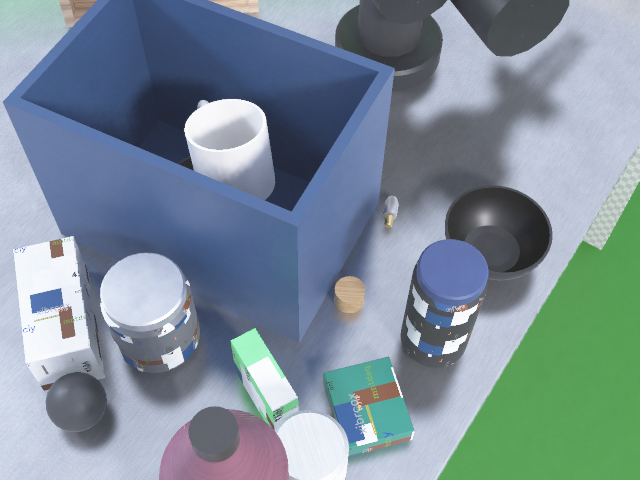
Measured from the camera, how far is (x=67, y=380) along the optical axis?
80.7 cm

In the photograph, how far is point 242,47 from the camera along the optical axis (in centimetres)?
86.4

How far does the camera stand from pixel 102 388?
82.3cm

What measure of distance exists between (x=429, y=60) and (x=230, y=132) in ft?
1.02

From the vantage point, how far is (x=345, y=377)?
2.764 feet

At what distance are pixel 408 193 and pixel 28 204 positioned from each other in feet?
1.44

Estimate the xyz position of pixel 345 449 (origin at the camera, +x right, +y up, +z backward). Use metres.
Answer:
(0.021, -0.173, -0.706)

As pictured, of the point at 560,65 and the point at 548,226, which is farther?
the point at 560,65

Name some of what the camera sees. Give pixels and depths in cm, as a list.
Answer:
- ball (76, 402): 79.6 cm
- box (263, 378): 79.0 cm

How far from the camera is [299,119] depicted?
3.000 ft

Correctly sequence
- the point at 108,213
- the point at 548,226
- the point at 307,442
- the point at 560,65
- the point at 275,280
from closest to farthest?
the point at 307,442 → the point at 275,280 → the point at 108,213 → the point at 548,226 → the point at 560,65

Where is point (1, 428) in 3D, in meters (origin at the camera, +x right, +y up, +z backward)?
(-0.312, -0.185, -0.837)

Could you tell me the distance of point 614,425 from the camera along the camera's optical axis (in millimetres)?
1671

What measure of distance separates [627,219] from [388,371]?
4.162 ft

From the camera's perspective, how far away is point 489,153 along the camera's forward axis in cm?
103.0

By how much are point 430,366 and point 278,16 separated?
541 mm

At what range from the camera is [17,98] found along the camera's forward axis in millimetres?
777
